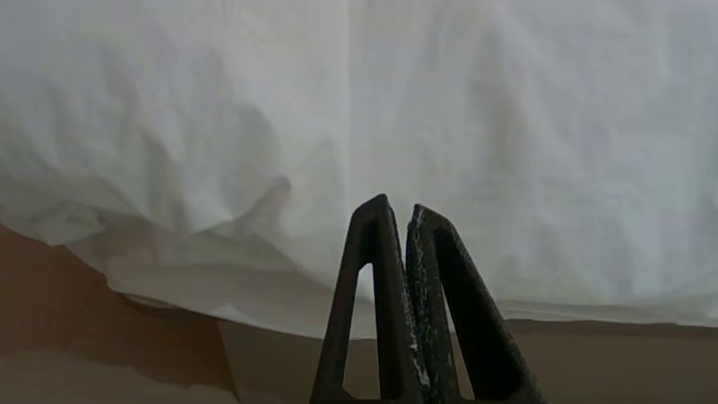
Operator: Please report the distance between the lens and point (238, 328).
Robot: Approx. 26.7 in.
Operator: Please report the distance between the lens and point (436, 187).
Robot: Approx. 15.8 in.
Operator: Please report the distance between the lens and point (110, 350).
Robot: Approx. 34.6 in.
